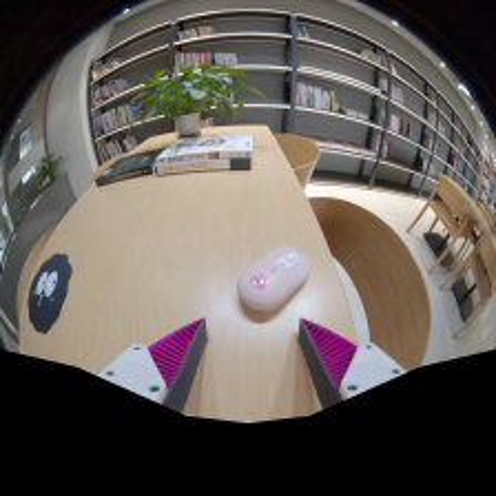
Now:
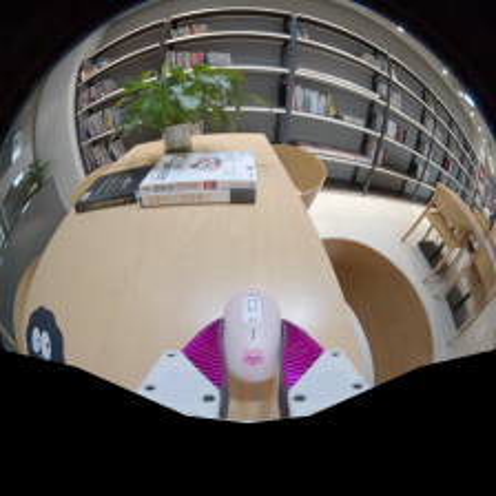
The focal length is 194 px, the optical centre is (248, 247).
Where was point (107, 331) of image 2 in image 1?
[117, 255]
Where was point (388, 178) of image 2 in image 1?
[394, 171]
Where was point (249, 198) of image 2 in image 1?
[245, 166]
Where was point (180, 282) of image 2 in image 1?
[184, 218]
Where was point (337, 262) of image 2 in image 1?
[327, 222]
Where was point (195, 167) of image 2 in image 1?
[203, 145]
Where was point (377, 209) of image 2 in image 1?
[383, 201]
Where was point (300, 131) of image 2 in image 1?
[305, 126]
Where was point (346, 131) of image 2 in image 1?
[349, 125]
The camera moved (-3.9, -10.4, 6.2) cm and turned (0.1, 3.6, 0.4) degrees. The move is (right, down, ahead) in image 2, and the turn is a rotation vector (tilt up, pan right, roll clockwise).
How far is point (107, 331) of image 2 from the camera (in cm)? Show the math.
Match in image 1: (117, 255)
Lens distortion: too large to triangulate
Depth by eye ≈ 20.1 cm
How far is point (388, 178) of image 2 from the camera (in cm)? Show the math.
Match in image 1: (394, 171)
Lens distortion: too large to triangulate
Depth by eye ≈ 213.9 cm
